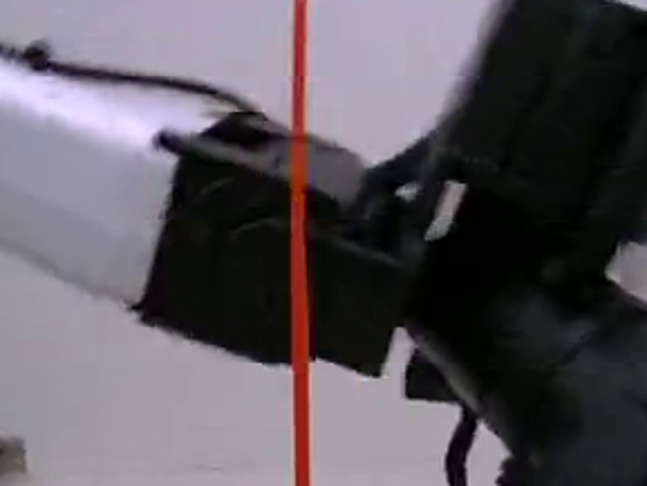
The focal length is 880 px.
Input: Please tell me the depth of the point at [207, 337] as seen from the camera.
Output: Close to 251mm.
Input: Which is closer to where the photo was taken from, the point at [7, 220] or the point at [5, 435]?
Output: The point at [7, 220] is closest.
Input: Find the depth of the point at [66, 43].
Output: 773mm.
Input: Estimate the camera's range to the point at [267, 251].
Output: It's roughly 240mm from the lens.
